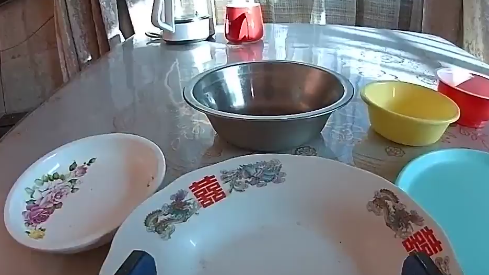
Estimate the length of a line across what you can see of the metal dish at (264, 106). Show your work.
Actual size ≈ 13.9 cm
Opposite edges: (198, 110), (350, 100)
Size in the image = √((350 - 198)² + (110 - 100)²) = 152 px
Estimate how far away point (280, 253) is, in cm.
19.9
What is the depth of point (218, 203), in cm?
21.3
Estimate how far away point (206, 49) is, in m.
0.648
